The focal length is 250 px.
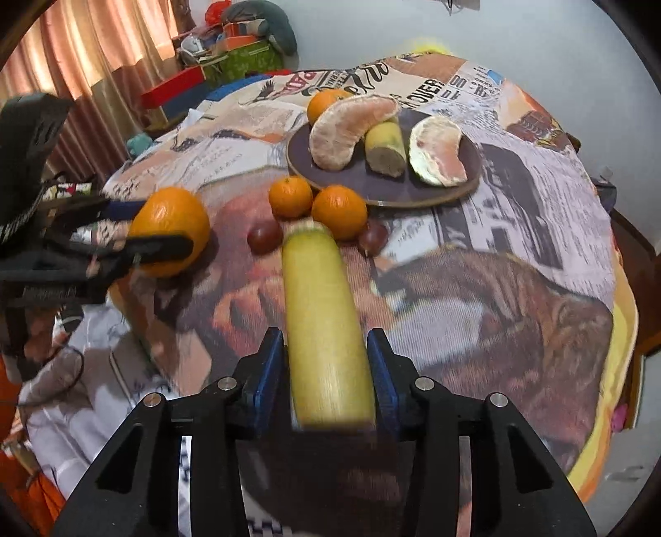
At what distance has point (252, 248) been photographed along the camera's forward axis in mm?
172

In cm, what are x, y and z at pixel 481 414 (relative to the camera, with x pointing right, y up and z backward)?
(5.0, -4.4, -6.0)

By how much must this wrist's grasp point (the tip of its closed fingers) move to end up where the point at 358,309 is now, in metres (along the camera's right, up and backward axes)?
(0.019, 0.017, -0.015)

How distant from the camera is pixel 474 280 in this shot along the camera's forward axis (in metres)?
0.148

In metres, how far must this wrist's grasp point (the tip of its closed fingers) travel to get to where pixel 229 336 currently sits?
0.058

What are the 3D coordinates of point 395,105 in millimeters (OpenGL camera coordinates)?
(69, 161, -198)

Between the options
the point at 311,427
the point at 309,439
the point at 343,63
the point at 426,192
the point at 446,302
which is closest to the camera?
the point at 311,427

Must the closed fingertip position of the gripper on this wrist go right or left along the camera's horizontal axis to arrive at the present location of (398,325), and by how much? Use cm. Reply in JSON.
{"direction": "right", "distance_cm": 4.1}

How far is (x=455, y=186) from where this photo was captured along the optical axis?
184mm

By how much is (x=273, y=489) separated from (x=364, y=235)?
16.3 centimetres

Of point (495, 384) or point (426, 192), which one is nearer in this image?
point (495, 384)

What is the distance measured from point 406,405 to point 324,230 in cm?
11.3

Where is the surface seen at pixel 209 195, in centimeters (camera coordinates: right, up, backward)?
(-10.8, 7.5, -21.8)

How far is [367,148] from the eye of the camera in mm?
197

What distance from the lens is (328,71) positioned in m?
0.396

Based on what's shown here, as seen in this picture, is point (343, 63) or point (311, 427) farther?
point (343, 63)

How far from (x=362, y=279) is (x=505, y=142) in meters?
0.294

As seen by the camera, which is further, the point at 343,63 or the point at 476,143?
the point at 343,63

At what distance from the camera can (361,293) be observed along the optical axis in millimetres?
150

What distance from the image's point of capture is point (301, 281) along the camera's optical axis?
5.05 inches

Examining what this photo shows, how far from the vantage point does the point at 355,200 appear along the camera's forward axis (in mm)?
159

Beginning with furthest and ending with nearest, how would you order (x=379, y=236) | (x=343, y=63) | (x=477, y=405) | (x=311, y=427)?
(x=343, y=63) → (x=379, y=236) → (x=311, y=427) → (x=477, y=405)

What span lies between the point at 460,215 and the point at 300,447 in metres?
0.193

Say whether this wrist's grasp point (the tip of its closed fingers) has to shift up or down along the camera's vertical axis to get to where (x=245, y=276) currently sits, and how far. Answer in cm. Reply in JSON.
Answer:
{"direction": "up", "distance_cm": 3.5}

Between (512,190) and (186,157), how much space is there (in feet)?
1.215

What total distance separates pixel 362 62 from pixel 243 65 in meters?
0.713

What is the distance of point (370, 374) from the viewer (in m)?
0.102
